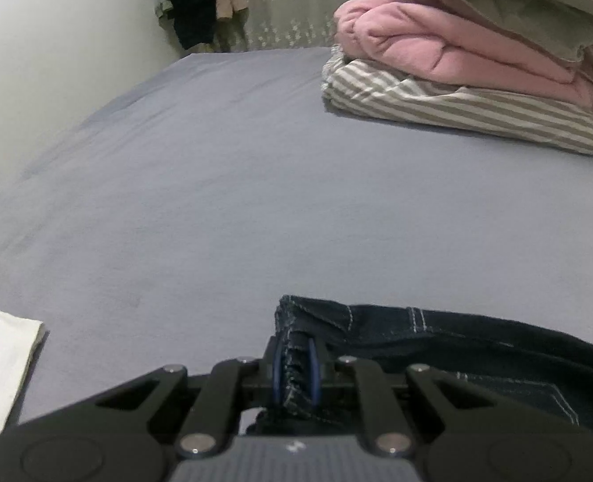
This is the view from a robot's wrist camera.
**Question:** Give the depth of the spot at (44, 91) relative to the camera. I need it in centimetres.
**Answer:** approx. 116.3 centimetres

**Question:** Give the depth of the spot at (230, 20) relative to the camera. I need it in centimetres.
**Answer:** approx. 200.7 centimetres

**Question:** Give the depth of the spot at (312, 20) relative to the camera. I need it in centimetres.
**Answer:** approx. 186.2 centimetres

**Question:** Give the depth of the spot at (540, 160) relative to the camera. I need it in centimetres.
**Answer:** approx. 43.9 centimetres

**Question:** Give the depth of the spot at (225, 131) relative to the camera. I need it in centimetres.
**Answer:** approx. 59.6 centimetres

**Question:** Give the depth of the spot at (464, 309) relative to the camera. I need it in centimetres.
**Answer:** approx. 25.9 centimetres

